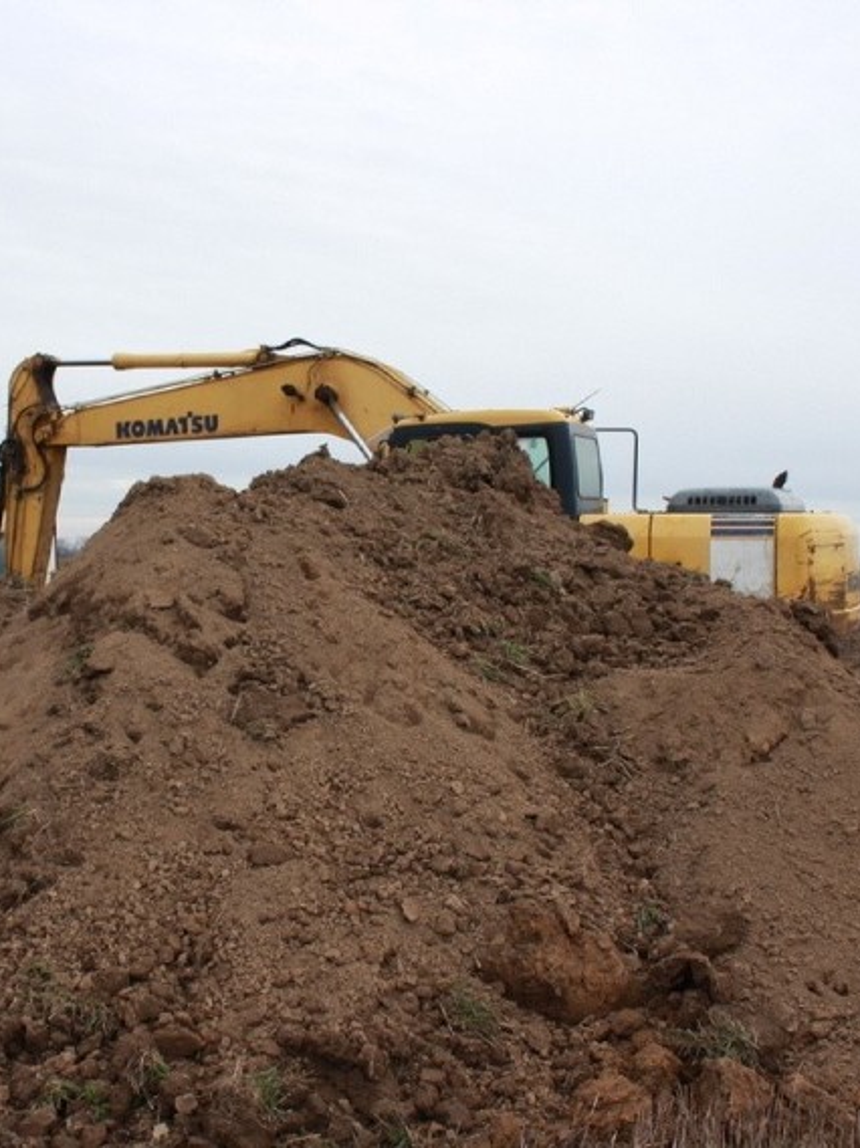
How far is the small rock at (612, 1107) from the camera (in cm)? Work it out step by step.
Edge pixels: (574, 1103), (651, 1103)
True size ≈ 22.3 cm
Size in the image = 651 - 574 = 77 px
Focal length ≈ 1380 px
Distance from the camera = focal length * true size / size in the image = 1380 * 22.3 / 77 = 399.7 cm
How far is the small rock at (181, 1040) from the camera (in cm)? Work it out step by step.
Edge pixels: (153, 1042), (204, 1042)
True size ≈ 15.2 cm
Size in the image = 204 - 153 = 51 px
Distance from the camera = focal length * true size / size in the image = 1380 * 15.2 / 51 = 411.3 cm
